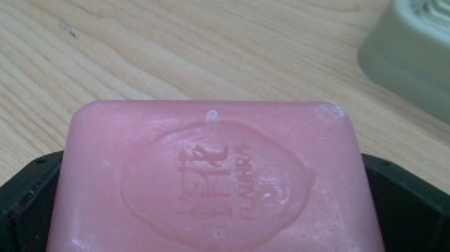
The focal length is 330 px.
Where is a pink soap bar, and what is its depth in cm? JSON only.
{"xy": [214, 218], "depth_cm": 7.3}
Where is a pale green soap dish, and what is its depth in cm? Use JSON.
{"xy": [428, 51], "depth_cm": 13.4}
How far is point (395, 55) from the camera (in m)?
0.147
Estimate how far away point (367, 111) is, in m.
0.153
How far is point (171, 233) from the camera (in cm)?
7.2
